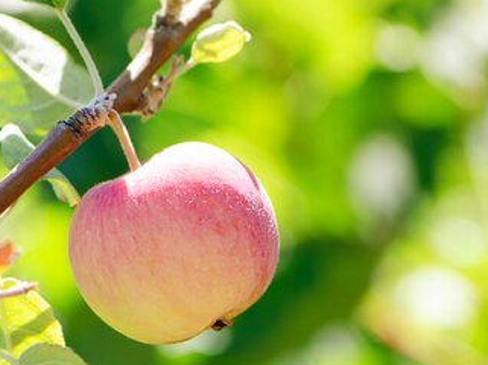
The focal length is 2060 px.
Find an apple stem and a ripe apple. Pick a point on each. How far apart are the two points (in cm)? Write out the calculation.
Apple stem: at (123, 139), depth ≈ 63.1 cm
Ripe apple: at (175, 244), depth ≈ 61.3 cm
Difference across the image ≈ 3.6 cm
Depth difference = 63.1 − 61.3 = 1.8 cm
Distance = √(difference across the image² + depth difference²) = √(3.6² + 1.8²) = 4.0 cm
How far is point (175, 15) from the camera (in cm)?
64.5
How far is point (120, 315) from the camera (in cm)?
61.6
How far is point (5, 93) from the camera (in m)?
0.690
